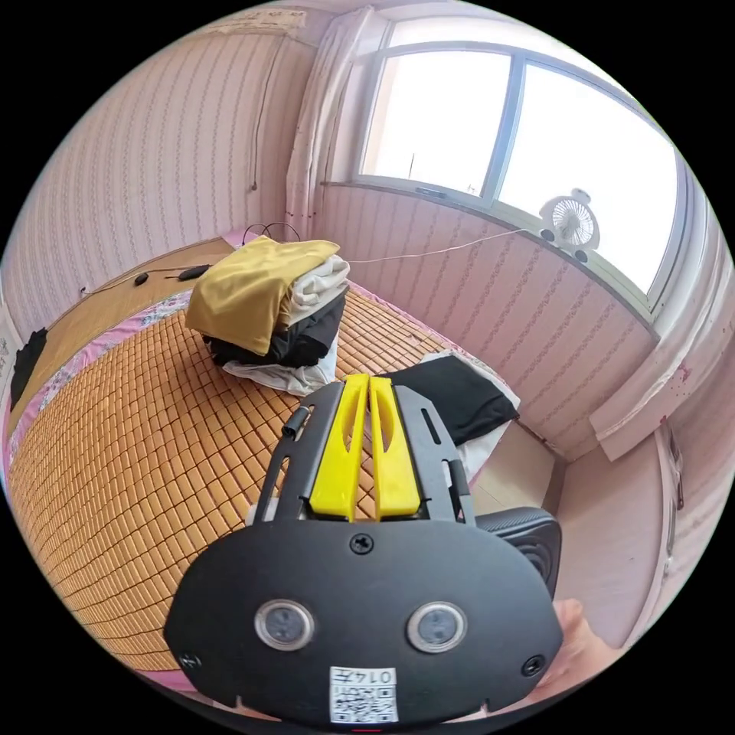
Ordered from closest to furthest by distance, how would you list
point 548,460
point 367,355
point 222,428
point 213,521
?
point 213,521, point 222,428, point 367,355, point 548,460

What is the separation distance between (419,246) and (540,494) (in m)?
2.009

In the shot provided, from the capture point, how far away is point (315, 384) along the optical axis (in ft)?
1.711

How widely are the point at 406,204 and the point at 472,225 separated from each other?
518 millimetres

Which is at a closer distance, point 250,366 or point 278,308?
point 278,308

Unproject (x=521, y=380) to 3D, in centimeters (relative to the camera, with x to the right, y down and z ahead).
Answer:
(108.8, 3.8, 131.6)

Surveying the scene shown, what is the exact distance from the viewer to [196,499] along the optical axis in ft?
1.019

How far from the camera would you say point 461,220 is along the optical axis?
1092 mm

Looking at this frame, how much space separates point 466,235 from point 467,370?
105.6 centimetres

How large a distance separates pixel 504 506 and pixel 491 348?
107.8 cm

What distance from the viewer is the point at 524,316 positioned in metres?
1.122

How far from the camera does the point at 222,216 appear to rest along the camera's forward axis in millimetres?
1427

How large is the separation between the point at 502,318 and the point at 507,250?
436mm

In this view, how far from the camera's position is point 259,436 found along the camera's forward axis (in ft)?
1.434

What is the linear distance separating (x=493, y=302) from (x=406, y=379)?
109.4cm

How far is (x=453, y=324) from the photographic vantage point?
1519mm

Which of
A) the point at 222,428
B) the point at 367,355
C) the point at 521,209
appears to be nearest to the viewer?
the point at 222,428

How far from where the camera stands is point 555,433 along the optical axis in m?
1.263

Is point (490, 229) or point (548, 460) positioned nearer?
point (490, 229)

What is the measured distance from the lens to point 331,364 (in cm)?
59.6

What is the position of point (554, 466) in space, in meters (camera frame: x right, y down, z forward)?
(1.508, 0.746, 1.266)

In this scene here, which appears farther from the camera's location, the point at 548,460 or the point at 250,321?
the point at 548,460

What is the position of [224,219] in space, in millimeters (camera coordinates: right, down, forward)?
(-1392, -1493, 1464)
